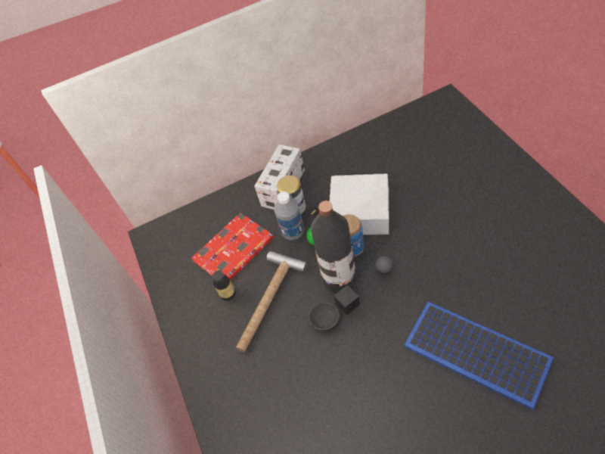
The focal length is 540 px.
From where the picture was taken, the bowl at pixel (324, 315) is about 1.4 m away.
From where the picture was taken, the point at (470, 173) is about 1.6 m away.
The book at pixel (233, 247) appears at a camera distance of 1.5 m.
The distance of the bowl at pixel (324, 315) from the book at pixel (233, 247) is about 0.3 m.
